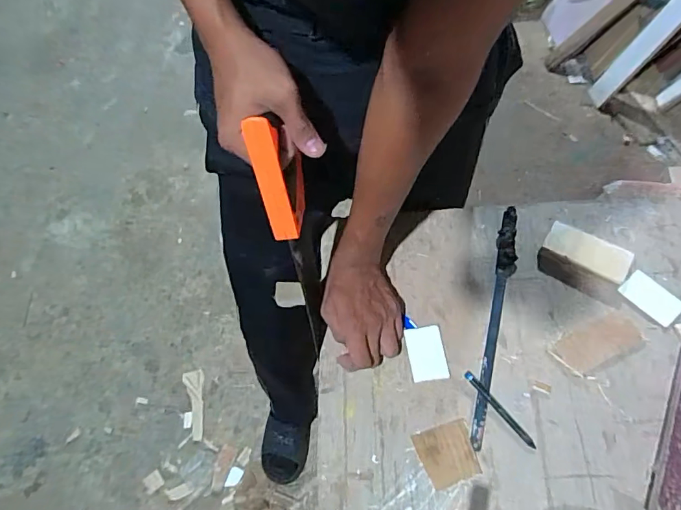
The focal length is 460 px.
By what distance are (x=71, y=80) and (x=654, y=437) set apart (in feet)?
7.036

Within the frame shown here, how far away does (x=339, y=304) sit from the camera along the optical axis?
527 millimetres

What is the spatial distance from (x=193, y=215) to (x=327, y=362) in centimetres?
109.9

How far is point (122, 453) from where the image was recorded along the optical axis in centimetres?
115.7

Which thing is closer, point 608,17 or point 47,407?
point 47,407

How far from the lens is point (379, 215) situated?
0.476 m

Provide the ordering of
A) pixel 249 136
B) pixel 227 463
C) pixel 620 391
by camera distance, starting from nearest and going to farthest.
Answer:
1. pixel 249 136
2. pixel 620 391
3. pixel 227 463

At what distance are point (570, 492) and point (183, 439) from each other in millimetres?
976

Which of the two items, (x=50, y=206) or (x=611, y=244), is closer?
(x=611, y=244)

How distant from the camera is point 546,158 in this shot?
1.577 meters

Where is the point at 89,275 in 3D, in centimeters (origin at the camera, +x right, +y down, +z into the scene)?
(-77.7, 6.3, 141.6)

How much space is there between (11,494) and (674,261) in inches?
57.25

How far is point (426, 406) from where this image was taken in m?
0.519

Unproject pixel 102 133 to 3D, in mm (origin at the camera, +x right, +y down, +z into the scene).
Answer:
(-893, -459, 1717)

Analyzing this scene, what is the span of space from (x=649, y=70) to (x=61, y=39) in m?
2.335

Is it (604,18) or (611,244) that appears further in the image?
(604,18)

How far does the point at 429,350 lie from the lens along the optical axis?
1.780 feet

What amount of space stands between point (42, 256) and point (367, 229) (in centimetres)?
139.4

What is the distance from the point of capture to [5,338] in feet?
4.380

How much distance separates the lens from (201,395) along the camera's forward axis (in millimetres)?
1227

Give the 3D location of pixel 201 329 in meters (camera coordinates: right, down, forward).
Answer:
(-0.401, 0.215, 1.322)

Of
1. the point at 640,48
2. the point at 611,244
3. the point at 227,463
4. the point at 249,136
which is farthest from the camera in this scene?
the point at 640,48

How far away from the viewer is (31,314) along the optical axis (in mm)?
1368
